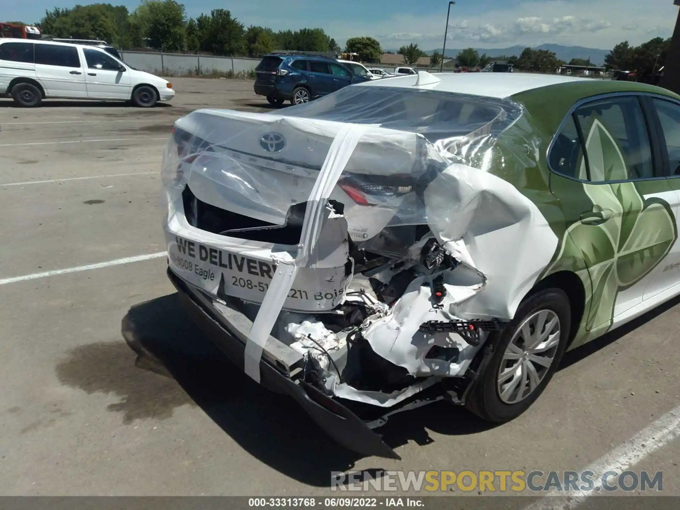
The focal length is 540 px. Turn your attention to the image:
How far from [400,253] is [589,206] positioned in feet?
3.41

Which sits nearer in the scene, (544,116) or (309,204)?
(309,204)

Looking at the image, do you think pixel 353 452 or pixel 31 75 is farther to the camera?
pixel 31 75

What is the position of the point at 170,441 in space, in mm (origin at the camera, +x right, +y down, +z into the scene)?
(-877, 965, 2783)

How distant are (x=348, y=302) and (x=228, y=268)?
608 millimetres

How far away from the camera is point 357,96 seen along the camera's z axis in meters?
3.76

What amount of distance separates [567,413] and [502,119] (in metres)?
1.72

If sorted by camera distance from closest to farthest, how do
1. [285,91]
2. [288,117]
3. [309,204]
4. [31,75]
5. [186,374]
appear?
[309,204], [288,117], [186,374], [31,75], [285,91]

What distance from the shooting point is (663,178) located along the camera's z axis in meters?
3.47

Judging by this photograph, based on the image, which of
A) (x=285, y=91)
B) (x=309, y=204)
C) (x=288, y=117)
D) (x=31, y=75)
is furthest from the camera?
(x=285, y=91)

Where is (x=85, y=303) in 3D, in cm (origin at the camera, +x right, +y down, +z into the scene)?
(-200, 38, 423)

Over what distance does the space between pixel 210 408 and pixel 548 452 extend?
72.4 inches

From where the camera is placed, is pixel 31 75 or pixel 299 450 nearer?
pixel 299 450

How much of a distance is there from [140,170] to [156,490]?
7060 millimetres

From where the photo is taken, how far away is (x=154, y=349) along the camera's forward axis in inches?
143

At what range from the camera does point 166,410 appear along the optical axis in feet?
9.91

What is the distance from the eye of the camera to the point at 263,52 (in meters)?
71.9

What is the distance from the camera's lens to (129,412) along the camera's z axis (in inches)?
118

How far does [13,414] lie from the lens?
2.96 meters

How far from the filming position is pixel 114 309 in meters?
4.15

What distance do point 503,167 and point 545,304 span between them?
2.49 ft

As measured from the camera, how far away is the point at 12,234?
5.55m

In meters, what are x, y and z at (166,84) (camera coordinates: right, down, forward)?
(-5.59, -5.51, 17.39)
